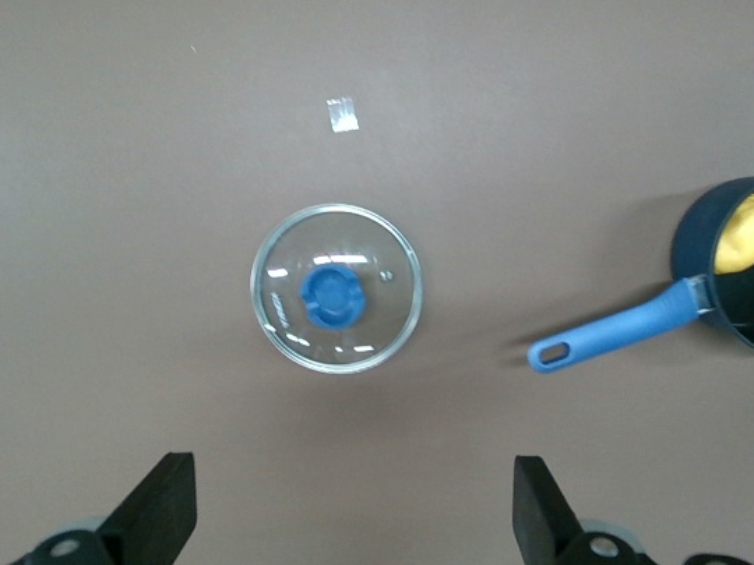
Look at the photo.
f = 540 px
The gap from the gripper tips to the long blue handle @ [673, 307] is around 393 millimetres.
The planar move that aligns the end effector with the blue knob is 43 millimetres to the left and 4 millimetres up.
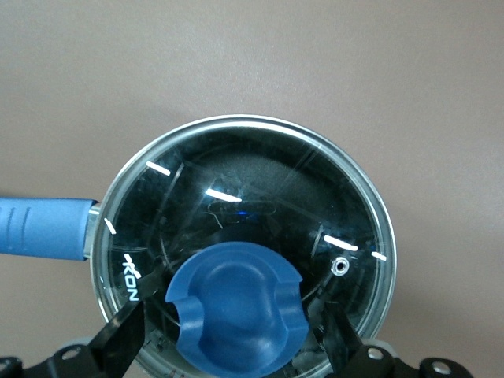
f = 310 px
The gap from the gripper tips to the long blue handle is around 121 millimetres.
The planar move that aligns the end effector with the lid @ [250, 179] is 8 millimetres to the right and 68 millimetres up.
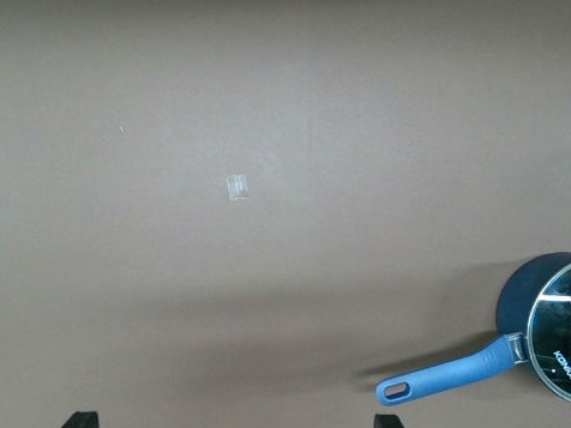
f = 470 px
The gap from the gripper tips to the long blue handle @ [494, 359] is around 428 millimetres.
